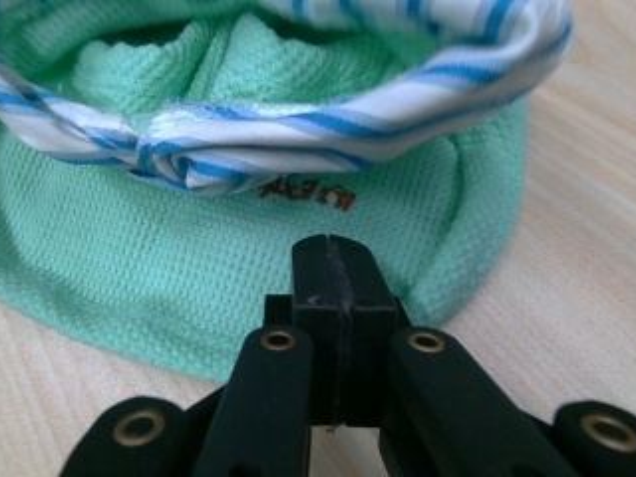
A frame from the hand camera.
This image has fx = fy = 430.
the point at <340, 158> camera distance:
2.7in
viewer distance to the flat green brim @ <110, 247>:
4.2in
the point at <629, 362> range from camera:
4.2in
the point at <573, 96> vs the point at <161, 215> nearer:
the point at <161, 215>
Euclidean distance the point at <340, 158> to the flat green brim @ <110, 247>:
2.8in
sensor-to-point at <623, 140> distance:
5.0in
